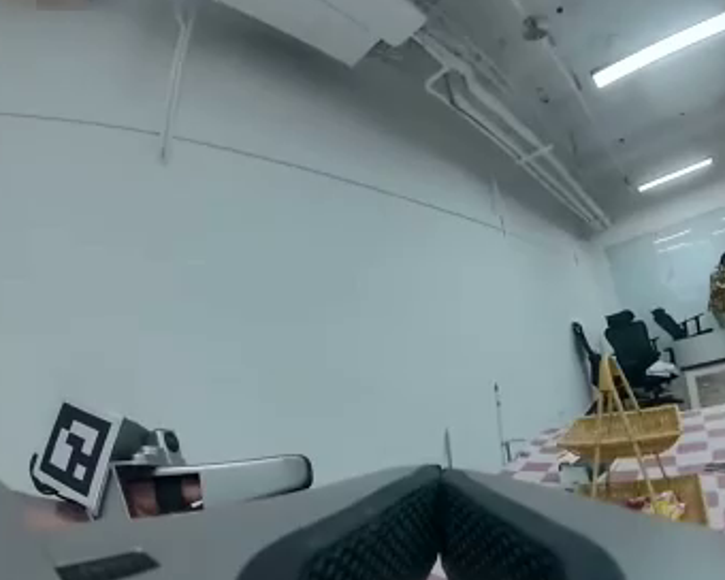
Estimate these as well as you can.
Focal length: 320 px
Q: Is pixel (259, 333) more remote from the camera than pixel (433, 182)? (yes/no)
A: no
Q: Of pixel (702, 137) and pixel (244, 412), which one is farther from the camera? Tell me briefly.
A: That would be pixel (702, 137).
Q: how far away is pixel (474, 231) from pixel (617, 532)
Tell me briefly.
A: Just about 8.1 ft.
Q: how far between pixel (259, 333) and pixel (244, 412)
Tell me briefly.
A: Roughly 0.9 ft.
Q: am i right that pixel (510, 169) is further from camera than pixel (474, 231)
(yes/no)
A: yes
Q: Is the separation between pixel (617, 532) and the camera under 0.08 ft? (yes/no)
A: no
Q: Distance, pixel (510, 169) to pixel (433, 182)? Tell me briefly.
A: Just about 5.5 ft.
